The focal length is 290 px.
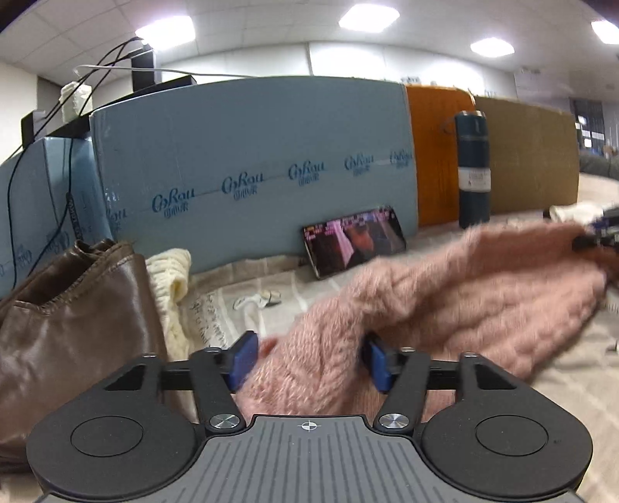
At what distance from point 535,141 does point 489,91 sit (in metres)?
5.194

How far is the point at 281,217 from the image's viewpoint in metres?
0.361

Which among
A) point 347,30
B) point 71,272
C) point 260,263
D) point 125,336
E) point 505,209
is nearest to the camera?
point 125,336

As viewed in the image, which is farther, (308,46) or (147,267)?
(308,46)

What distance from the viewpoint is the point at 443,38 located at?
2.872 meters

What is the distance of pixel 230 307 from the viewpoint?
11.64 inches

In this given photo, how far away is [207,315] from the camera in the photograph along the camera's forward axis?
284mm

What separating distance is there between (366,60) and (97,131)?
4.387 m

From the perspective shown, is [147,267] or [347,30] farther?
[347,30]

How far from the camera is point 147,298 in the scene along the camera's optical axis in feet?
0.673

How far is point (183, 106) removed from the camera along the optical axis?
27.0cm

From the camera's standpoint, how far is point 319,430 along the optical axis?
0.059 metres

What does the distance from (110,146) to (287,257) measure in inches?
10.31

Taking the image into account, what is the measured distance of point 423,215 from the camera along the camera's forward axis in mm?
522

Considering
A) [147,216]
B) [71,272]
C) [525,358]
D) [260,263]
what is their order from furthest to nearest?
[260,263] → [147,216] → [71,272] → [525,358]

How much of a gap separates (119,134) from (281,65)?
395.9 centimetres

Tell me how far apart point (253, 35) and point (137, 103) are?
3730 mm

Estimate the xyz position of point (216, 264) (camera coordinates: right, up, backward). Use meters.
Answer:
(-0.115, 0.001, -0.339)

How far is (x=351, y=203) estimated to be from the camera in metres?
0.401

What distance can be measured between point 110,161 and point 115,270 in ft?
0.444

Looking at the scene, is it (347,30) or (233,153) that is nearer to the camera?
(233,153)

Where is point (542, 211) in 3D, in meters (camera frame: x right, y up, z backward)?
(0.588, 0.139, -0.547)

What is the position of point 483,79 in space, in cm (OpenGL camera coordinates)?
(314.8, 339.1, -371.9)
